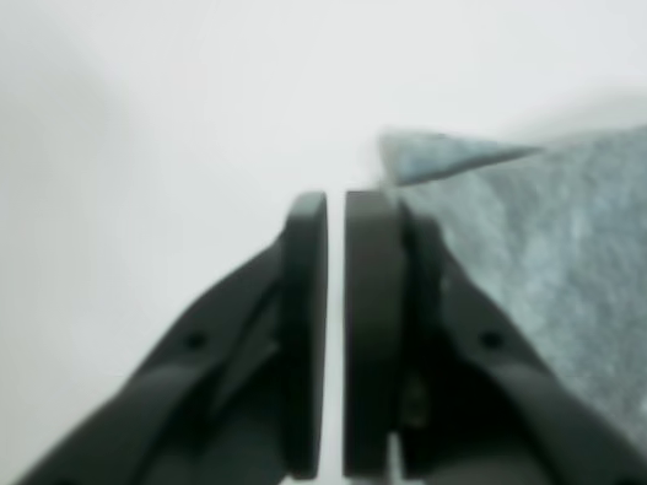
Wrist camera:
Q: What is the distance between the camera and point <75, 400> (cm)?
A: 28 cm
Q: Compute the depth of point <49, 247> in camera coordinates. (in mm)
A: 292 mm
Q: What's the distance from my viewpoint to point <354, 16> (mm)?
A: 284 mm
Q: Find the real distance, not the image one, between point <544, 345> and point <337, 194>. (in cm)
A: 10 cm
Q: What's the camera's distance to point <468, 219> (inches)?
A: 10 in
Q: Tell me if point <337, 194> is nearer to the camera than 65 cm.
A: yes
